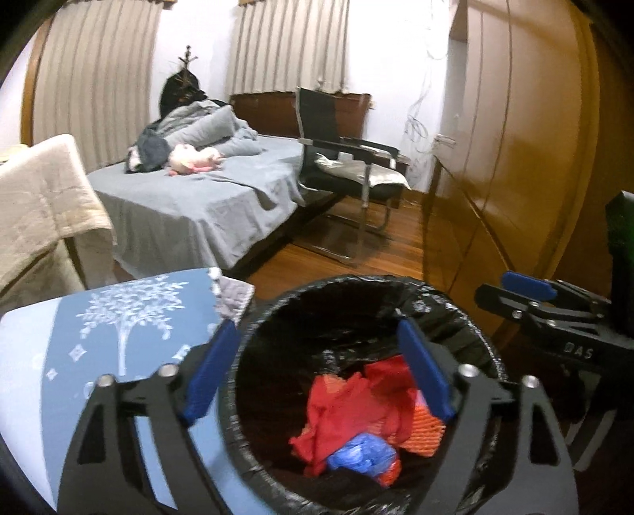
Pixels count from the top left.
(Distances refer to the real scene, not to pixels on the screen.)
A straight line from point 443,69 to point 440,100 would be 0.360 m long.
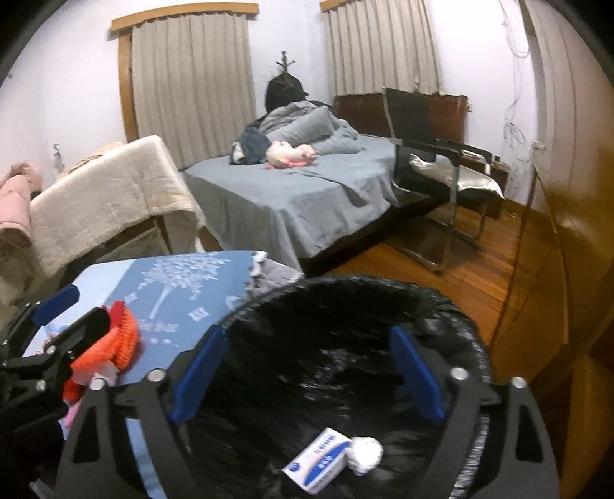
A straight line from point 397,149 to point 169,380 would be 1.302 m long.
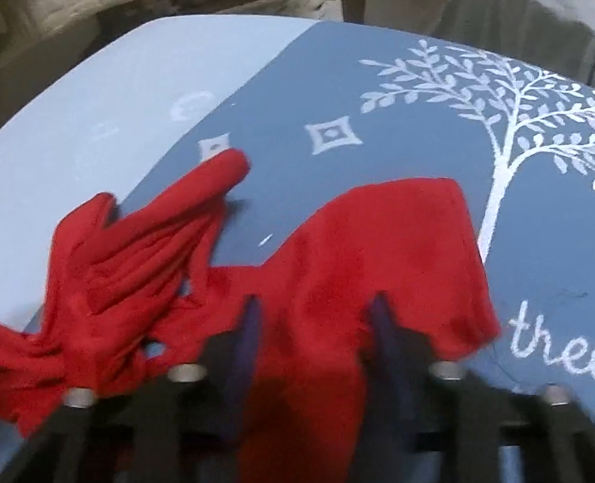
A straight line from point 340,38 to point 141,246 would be 0.219 m long.
